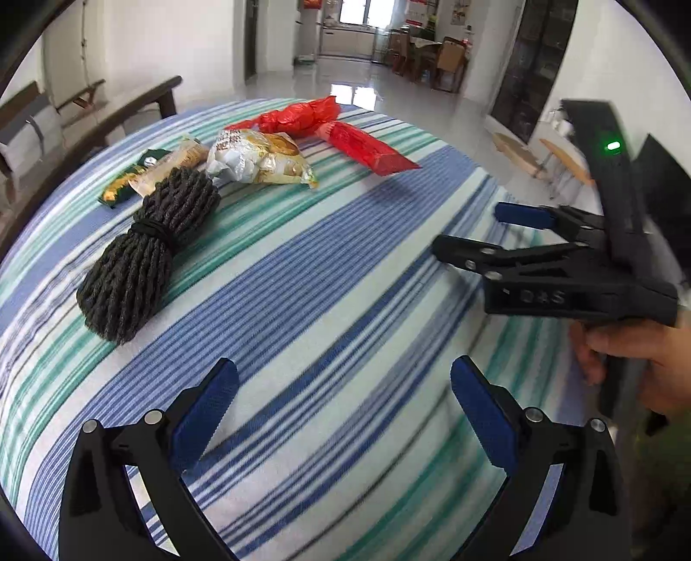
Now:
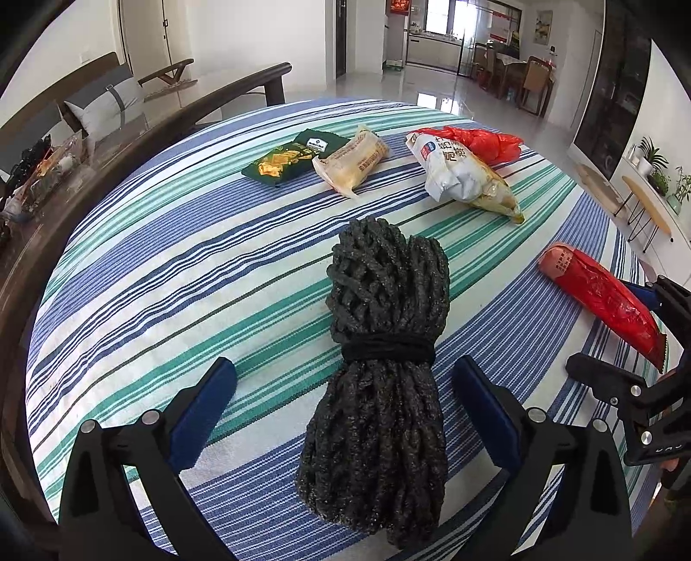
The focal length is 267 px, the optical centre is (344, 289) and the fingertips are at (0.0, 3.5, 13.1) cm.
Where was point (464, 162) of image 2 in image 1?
[236, 148]
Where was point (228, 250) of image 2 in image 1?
[78, 267]
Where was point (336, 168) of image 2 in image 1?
[144, 183]
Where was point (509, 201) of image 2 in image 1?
[292, 170]
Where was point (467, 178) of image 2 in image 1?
[237, 160]
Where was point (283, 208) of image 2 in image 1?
[114, 225]
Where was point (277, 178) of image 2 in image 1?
[113, 201]
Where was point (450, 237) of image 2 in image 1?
[231, 217]
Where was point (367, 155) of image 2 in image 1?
[177, 164]
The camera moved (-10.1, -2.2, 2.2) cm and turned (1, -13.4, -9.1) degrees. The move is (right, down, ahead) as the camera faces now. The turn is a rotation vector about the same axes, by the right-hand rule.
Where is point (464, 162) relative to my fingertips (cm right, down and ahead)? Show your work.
Same point in image 1: (236, 148)
Lens distortion: too large to triangulate
Depth ≈ 14.9 cm
Right of the camera ≈ 7.9 cm
Down from the camera ≈ -8.4 cm
From the fingertips = (right, down, depth) − fingertips = (7.9, -8.4, 14.9) − (0.0, 3.5, 13.1) = (7.9, -11.9, 1.8) cm
Between the fingers? no
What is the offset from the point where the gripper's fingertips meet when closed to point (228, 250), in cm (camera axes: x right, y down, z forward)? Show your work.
Same point in image 1: (78, 267)
Lens distortion: too large to triangulate
Depth ≈ 15.6 cm
Right of the camera ≈ -7.3 cm
Down from the camera ≈ -2.5 cm
From the fingertips = (right, down, depth) − fingertips = (-7.3, -2.5, 15.6) − (0.0, 3.5, 13.1) = (-7.3, -6.0, 2.5) cm
Between the fingers? no
